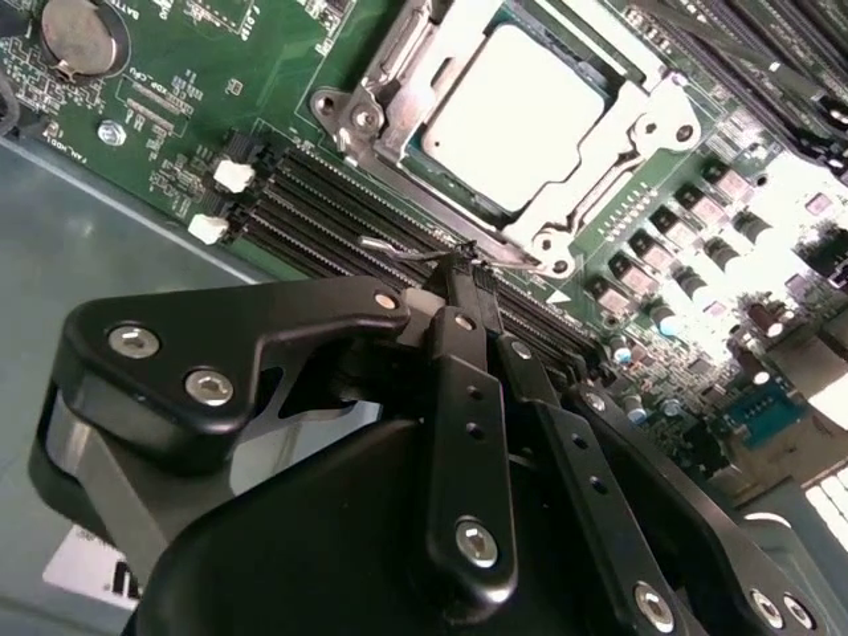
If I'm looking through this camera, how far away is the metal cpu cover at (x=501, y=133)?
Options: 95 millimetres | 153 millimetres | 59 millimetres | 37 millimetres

153 millimetres

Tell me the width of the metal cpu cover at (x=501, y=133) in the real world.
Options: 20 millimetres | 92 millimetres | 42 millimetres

42 millimetres

